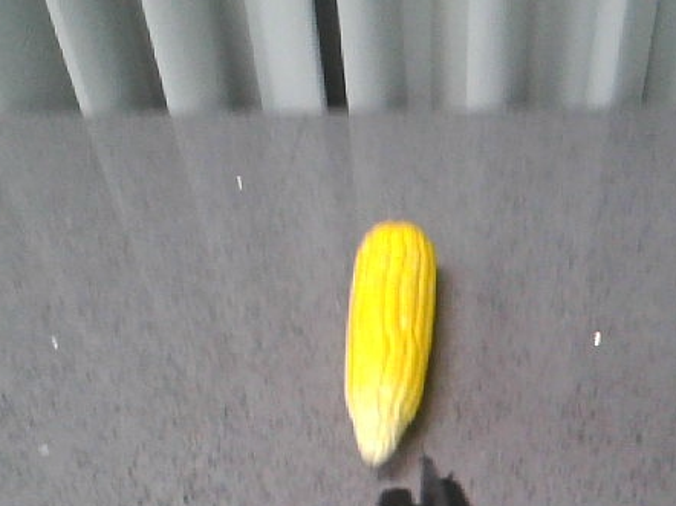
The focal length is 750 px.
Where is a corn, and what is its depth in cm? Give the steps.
Position in the image: (393, 285)
Edge pixels: (346, 340), (430, 347)
Size in the image = √((430 − 346)² + (347 − 340)²) = 84 px
Actual size ≈ 4.6 cm
Depth = focal length × actual size / size in the image = 750 × 4.6 / 84 = 41.1 cm
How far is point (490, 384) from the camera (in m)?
0.431
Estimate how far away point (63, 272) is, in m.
0.526
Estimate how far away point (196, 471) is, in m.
0.391
